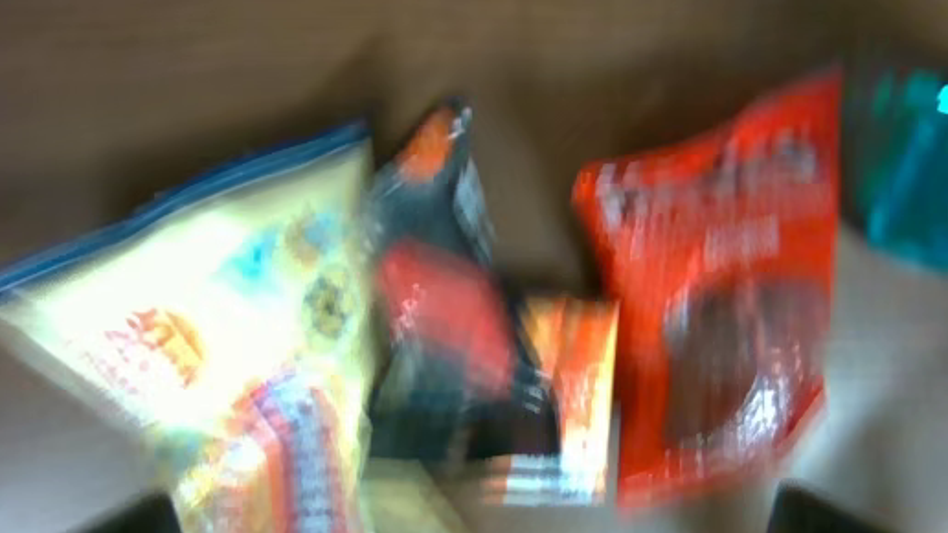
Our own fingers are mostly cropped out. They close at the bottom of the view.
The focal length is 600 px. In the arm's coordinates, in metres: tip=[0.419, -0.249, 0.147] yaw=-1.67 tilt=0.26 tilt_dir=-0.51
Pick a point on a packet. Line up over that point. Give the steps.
Packet: pixel (708, 214)
Going straight down, the gripper lands at: (442, 332)
Gap right in the image ≈ 0.095 m
Gap up in the image ≈ 0.043 m
Image right, in the arm's axes = (cos(yaw), sin(yaw)) = (cos(-1.67), sin(-1.67)) = (-0.099, -0.995)
Image up, in the arm's axes = (-sin(yaw), cos(yaw)) = (0.995, -0.099)
Move = gap right × image right + gap up × image up = 0.095 × (-0.099, -0.995) + 0.043 × (0.995, -0.099) = (0.033, -0.099) m
New position = tip + move = (0.419, -0.249) + (0.033, -0.099) = (0.452, -0.348) m
Length of the move = √(0.033² + (-0.099)²) = 0.104 m
Lined up before moving (within 0.02 m)? 0.104 ≥ 0.02, so no
